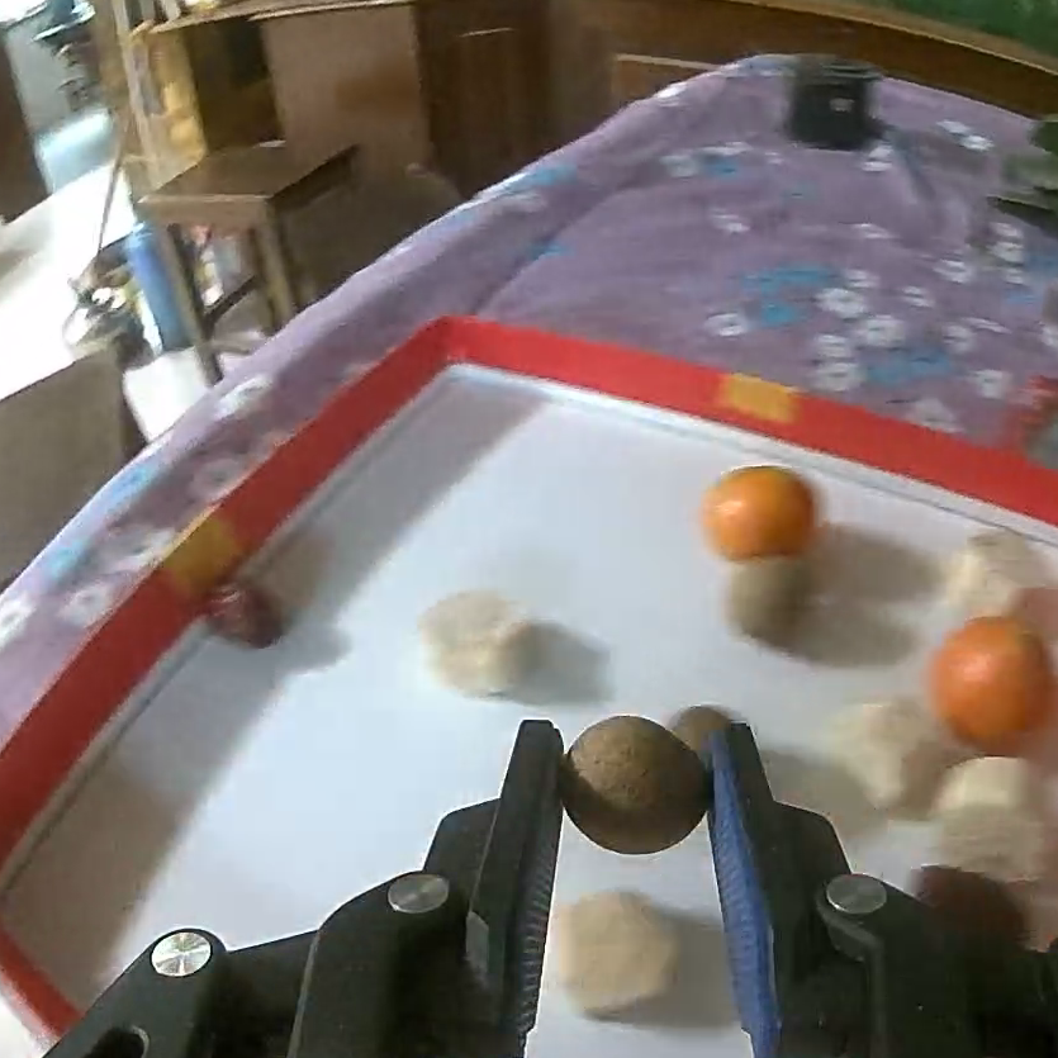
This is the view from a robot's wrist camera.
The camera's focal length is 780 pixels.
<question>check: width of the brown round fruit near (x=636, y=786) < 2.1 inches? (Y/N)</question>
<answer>Y</answer>
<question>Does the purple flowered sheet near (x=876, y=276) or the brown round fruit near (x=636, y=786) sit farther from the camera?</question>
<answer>The purple flowered sheet</answer>
